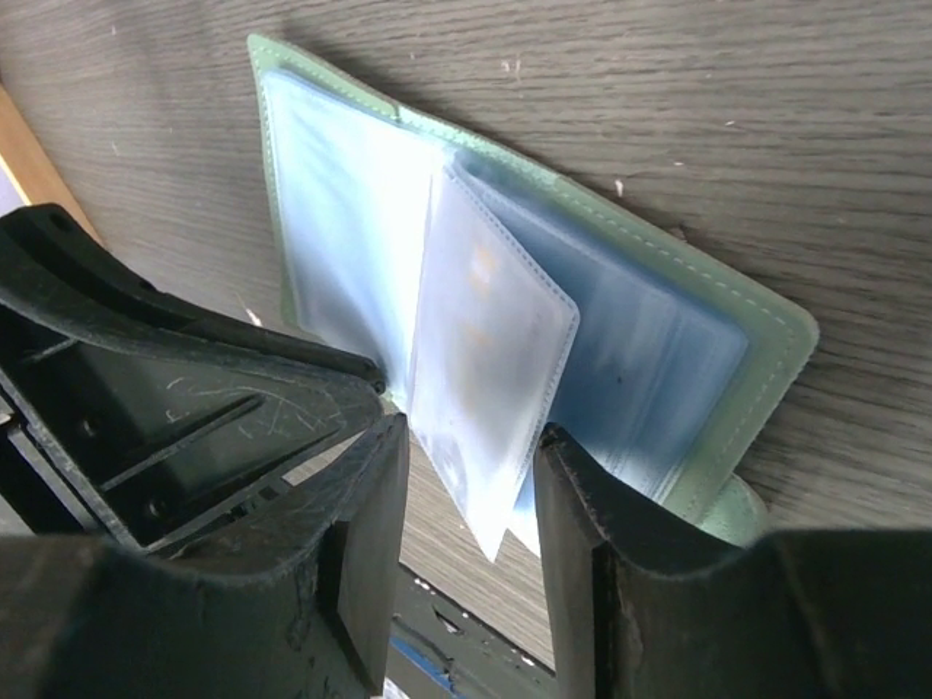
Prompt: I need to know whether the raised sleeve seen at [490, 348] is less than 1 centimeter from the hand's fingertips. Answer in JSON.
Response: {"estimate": false}

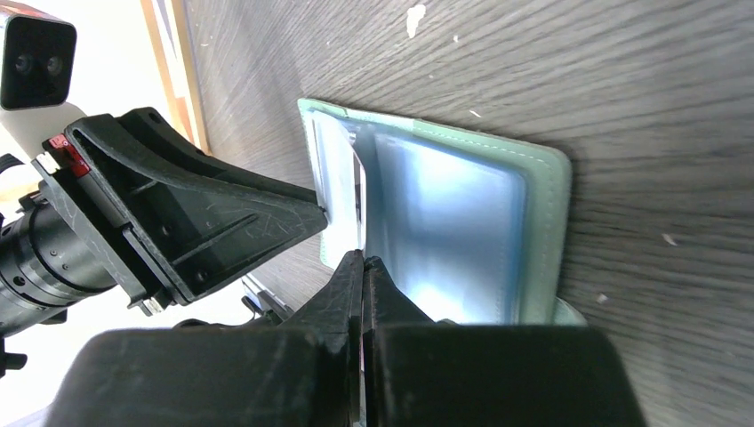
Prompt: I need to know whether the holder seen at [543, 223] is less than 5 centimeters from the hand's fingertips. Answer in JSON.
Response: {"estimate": false}

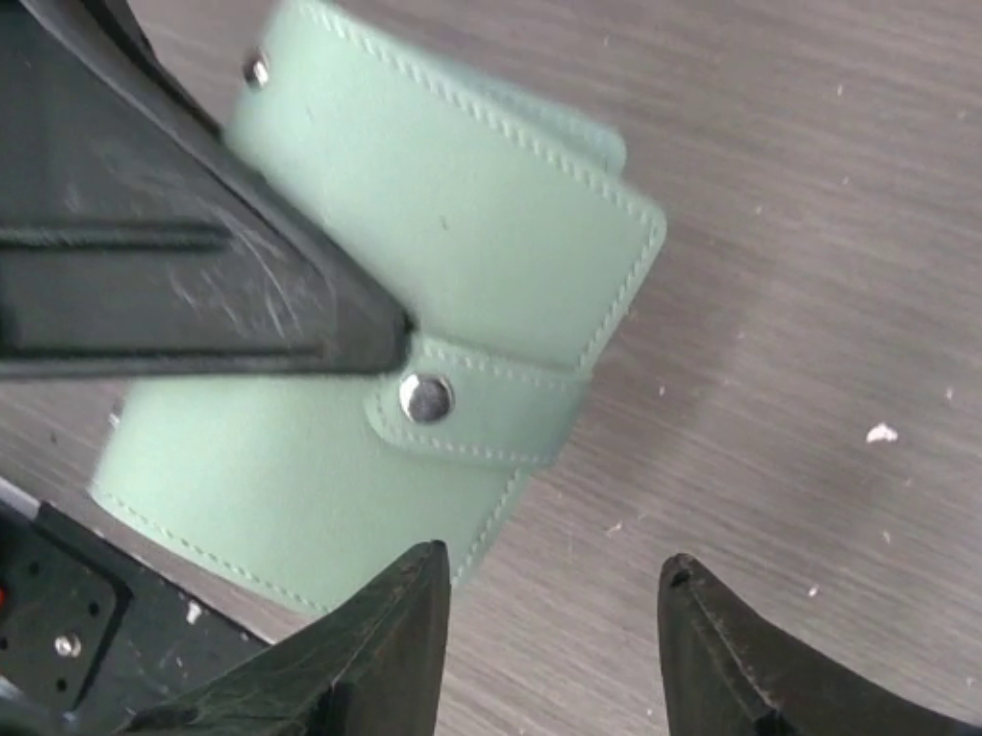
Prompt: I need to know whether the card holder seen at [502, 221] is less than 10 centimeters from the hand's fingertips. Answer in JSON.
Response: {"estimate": true}

